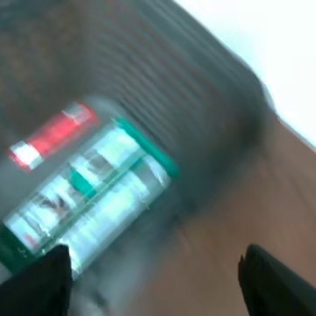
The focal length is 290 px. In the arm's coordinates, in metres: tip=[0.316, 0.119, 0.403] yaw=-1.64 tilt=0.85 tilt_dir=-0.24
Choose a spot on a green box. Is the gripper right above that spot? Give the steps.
Green box: pixel (92, 197)
Spot straight below the gripper: (109, 267)
Gap right in the image: about -0.036 m
Gap up in the image: about 0.108 m
Image right, in the arm's axes = (cos(yaw), sin(yaw)) = (cos(-1.64), sin(-1.64)) = (-0.069, -0.998)
Image up, in the arm's axes = (-sin(yaw), cos(yaw)) = (0.998, -0.069)
Move = gap right * image right + gap up * image up = -0.036 * (-0.069, -0.998) + 0.108 * (0.998, -0.069) = (0.110, 0.028) m
New position = tip + move = (0.316, 0.119) + (0.110, 0.028) = (0.426, 0.147) m
Distance to move = sqrt(0.110^2 + 0.028^2) = 0.114 m
Lined up (within 0.02 m)? 0.114 >= 0.02, so no
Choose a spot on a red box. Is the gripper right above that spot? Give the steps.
Red box: pixel (52, 137)
Spot straight below the gripper: (109, 267)
Gap right in the image: about -0.112 m
Gap up in the image: about 0.211 m
Image right, in the arm's axes = (cos(yaw), sin(yaw)) = (cos(-1.64), sin(-1.64)) = (-0.069, -0.998)
Image up, in the arm's axes = (-sin(yaw), cos(yaw)) = (0.998, -0.069)
Move = gap right * image right + gap up * image up = -0.112 * (-0.069, -0.998) + 0.211 * (0.998, -0.069) = (0.218, 0.097) m
New position = tip + move = (0.316, 0.119) + (0.218, 0.097) = (0.534, 0.216) m
Distance to move = sqrt(0.218^2 + 0.097^2) = 0.239 m
Lined up (within 0.02 m)? 0.239 >= 0.02, so no
